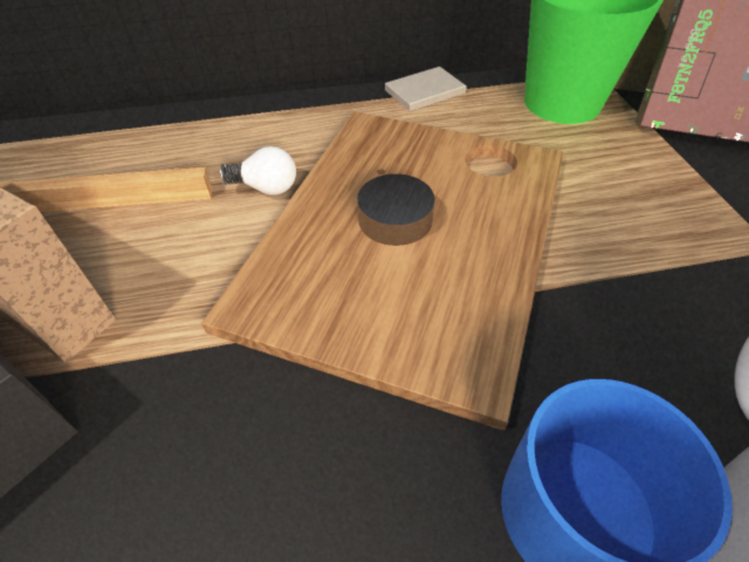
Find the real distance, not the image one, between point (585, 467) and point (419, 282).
around 11.8 cm
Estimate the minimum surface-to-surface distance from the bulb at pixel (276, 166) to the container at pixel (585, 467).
around 20.8 cm
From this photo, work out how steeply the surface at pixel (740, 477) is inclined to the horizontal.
around 87 degrees
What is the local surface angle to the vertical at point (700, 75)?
around 24 degrees
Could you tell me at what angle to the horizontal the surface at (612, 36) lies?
around 81 degrees
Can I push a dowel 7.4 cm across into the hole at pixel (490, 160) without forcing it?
no
